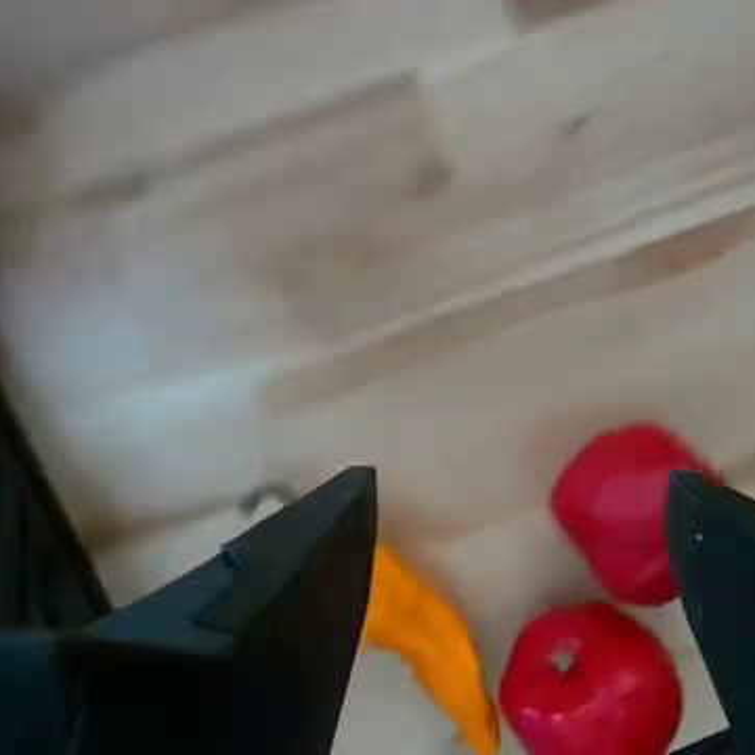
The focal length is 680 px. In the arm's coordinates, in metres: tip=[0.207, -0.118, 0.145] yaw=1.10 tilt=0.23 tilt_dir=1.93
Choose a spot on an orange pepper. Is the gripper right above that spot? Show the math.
Orange pepper: pixel (426, 640)
Going straight down, the gripper lands at: (435, 359)
Error right in the image ~ -0.008 m
Error up in the image ~ -0.106 m
Image right, in the arm's axes = (cos(yaw), sin(yaw)) = (cos(1.10), sin(1.10)) = (0.454, 0.891)
Image up, in the arm's axes = (-sin(yaw), cos(yaw)) = (-0.891, 0.454)
Move = error right * image right + error up * image up = -0.008 * (0.454, 0.891) + (-0.106) * (-0.891, 0.454) = (0.091, -0.055) m
New position = tip + move = (0.207, -0.118) + (0.091, -0.055) = (0.298, -0.173) m
Length of the move = sqrt(0.091**2 + (-0.055)**2) = 0.106 m
Lined up (within 0.02 m)? 0.106 >= 0.02, so no
